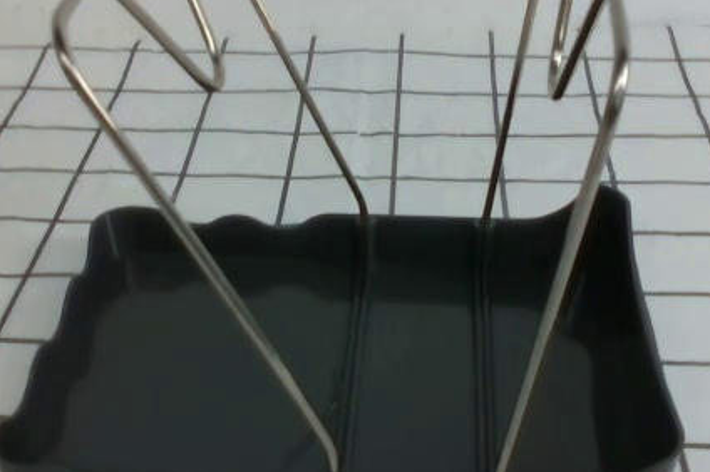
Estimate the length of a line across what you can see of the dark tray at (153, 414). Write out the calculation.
Real size ≈ 22.2 cm
Opposite edges: (32, 367), (658, 367)
Size in the image = 658 − 32 = 626 px
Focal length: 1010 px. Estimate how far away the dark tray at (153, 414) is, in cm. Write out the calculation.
Depth = focal length × real size ÷ size in the image = 1010 × 22.2 ÷ 626 = 35.8 cm
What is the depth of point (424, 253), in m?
0.42
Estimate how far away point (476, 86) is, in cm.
53.8
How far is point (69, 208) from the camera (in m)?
0.45
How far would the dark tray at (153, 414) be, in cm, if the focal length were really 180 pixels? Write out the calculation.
Depth = focal length × real size ÷ size in the image = 180 × 22.2 ÷ 626 = 6.4 cm
